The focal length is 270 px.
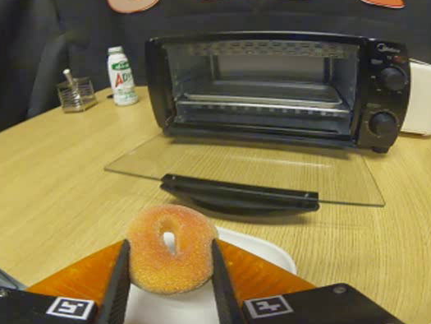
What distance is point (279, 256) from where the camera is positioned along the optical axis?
0.644ft

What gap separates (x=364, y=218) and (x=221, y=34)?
29.2 centimetres

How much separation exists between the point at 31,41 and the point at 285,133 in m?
1.100

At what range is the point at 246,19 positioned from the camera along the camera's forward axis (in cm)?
75.9

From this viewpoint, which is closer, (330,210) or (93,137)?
(330,210)

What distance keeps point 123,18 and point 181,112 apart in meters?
0.776

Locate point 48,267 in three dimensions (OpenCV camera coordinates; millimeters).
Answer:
(-150, 116, 195)

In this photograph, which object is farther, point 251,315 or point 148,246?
point 148,246

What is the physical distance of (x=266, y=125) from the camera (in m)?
0.363

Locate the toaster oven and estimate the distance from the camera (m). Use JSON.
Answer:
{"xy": [278, 90], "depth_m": 0.417}

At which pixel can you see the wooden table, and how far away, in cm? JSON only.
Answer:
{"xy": [33, 182], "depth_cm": 32.6}

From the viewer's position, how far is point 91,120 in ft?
1.823

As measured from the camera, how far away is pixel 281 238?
0.734 ft

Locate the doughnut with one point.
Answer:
(172, 247)

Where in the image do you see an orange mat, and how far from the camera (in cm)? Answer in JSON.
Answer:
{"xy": [86, 273], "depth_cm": 9.6}

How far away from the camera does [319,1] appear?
647mm

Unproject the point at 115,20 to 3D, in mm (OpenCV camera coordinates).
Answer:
(-375, -643, 870)

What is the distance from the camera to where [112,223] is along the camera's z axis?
0.826ft

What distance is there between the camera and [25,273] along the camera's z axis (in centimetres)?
18.5

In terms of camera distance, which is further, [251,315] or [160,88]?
[160,88]

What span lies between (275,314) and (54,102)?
121.9cm
